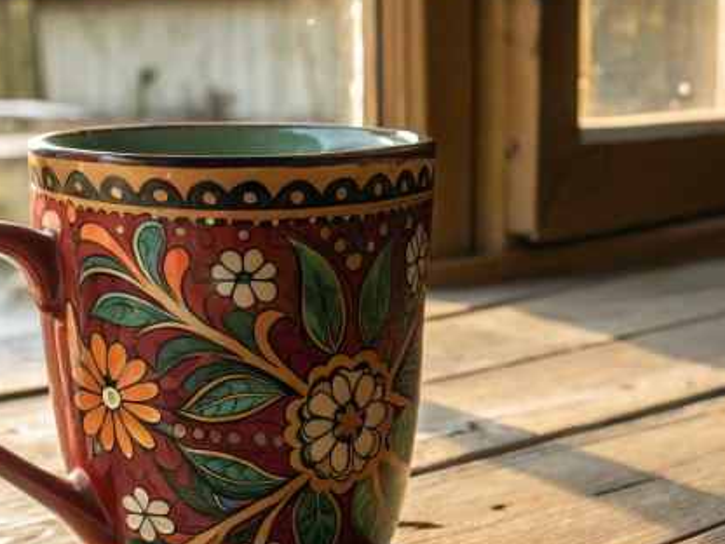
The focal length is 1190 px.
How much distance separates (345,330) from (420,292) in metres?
0.04

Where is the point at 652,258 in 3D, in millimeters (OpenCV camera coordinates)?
(256, -12, 1039)

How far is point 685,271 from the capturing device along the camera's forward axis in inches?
39.6

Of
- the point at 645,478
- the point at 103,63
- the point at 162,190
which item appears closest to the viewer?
the point at 162,190

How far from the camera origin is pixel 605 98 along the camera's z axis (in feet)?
3.48

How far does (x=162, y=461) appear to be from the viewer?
392 mm

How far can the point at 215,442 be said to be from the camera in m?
0.39

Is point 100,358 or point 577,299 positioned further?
point 577,299

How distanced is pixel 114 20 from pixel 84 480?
451cm

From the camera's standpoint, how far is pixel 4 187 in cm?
386

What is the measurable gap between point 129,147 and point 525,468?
9.1 inches

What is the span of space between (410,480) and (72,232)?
216mm

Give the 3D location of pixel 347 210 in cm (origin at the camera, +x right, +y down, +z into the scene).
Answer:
(0, -2, 38)

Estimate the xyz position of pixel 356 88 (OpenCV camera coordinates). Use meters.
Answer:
(0.00, -0.15, 0.97)

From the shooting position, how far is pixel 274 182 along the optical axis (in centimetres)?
37

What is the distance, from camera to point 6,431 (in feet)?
2.01

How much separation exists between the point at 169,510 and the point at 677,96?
34.8 inches

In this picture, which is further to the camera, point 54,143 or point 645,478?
point 645,478

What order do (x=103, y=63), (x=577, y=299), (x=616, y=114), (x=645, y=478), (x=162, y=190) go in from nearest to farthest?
1. (x=162, y=190)
2. (x=645, y=478)
3. (x=577, y=299)
4. (x=616, y=114)
5. (x=103, y=63)

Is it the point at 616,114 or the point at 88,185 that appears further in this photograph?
the point at 616,114

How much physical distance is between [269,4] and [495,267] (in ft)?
6.93

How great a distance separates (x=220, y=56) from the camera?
143 inches

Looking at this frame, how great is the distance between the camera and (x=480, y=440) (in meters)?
0.59
